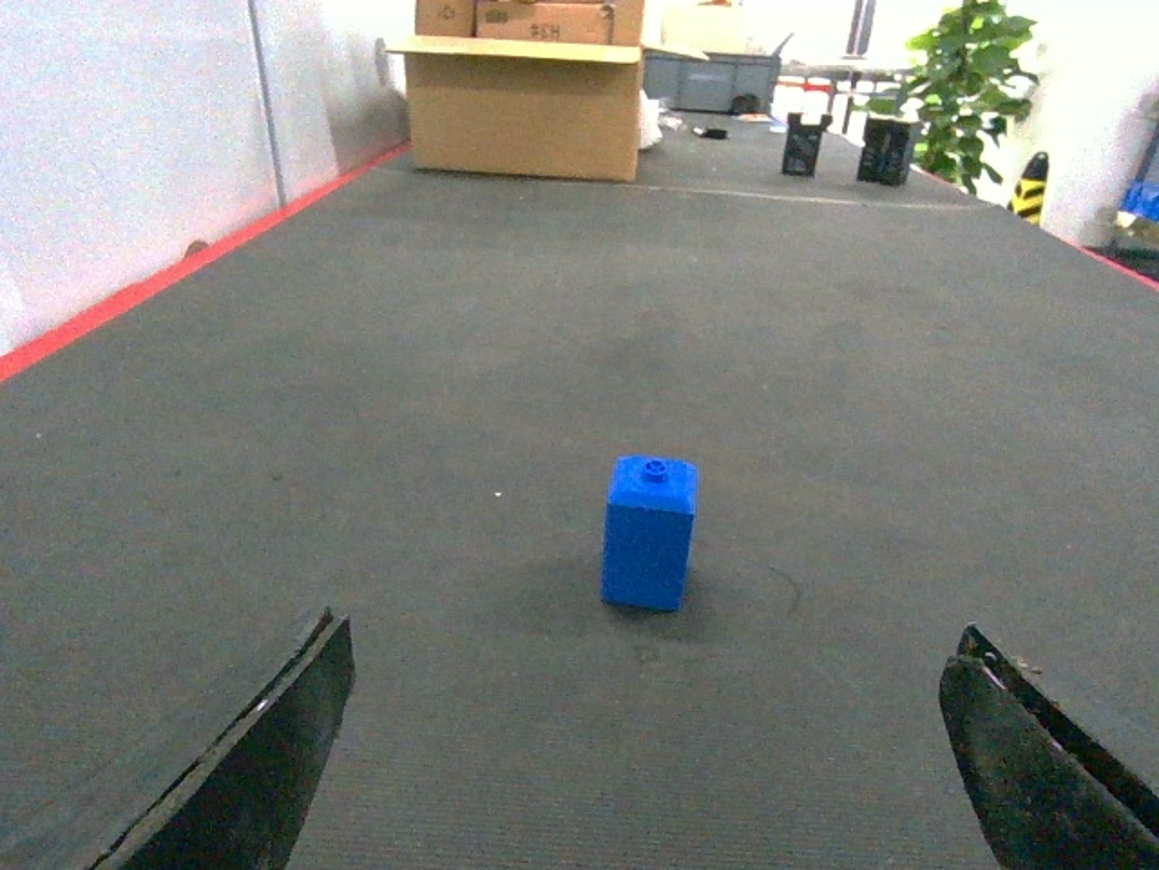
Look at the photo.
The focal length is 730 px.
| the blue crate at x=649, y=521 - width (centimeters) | 4.3 |
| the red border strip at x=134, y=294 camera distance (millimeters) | 802 |
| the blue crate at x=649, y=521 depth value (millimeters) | 367 |
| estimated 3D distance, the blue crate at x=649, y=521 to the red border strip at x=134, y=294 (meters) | 0.723 |
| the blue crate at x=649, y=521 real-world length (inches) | 3.2 |
